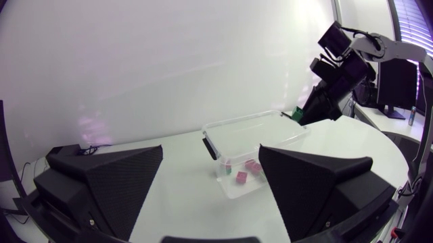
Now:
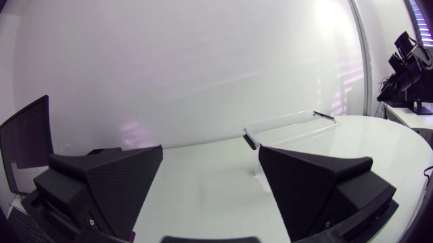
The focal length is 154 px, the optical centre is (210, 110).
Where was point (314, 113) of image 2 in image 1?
[281, 114]
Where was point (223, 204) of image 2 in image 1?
[186, 211]
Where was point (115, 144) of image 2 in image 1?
[74, 140]
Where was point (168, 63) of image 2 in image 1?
[124, 51]
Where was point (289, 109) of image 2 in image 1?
[254, 101]
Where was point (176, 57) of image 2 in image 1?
[134, 44]
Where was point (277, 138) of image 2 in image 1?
[240, 139]
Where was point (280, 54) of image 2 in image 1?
[248, 44]
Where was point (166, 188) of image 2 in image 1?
hidden
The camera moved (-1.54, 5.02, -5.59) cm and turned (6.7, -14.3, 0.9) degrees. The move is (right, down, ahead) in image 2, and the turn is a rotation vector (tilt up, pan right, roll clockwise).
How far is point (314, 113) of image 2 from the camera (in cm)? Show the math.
Same point in image 1: (281, 114)
Lens distortion: too large to triangulate
Depth by eye ~ 46.2 cm
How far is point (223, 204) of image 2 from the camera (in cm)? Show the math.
Same point in image 1: (186, 211)
Lens distortion: too large to triangulate
Depth by eye ~ 37.5 cm
